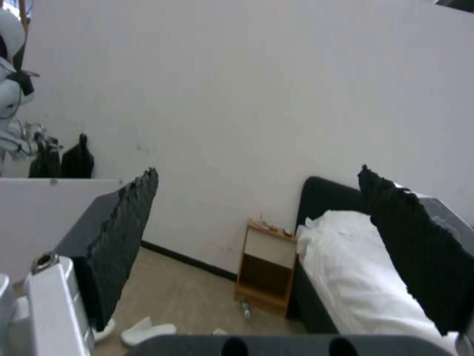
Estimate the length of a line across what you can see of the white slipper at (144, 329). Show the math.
Actual size: about 21.0 cm
Edge pixels: (121, 336), (163, 324)
Size in pixels = sqrt((163 - 121)^2 + (336 - 324)^2) = 44 px
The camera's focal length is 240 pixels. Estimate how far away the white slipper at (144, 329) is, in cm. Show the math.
Distance from the camera = focal length * actual size / size in pixels = 240 * 21.0 / 44 = 114.5 cm
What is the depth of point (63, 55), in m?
2.23
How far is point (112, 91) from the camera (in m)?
2.19
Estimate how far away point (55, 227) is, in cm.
136.2
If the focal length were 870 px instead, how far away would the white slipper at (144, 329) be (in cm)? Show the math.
Distance from the camera = focal length * actual size / size in pixels = 870 * 21.0 / 44 = 415.2 cm
